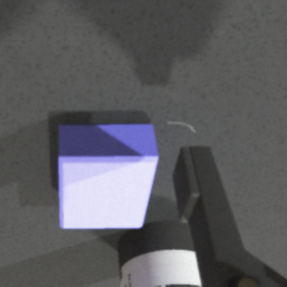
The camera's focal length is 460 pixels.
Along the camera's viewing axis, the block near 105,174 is 16 cm out.
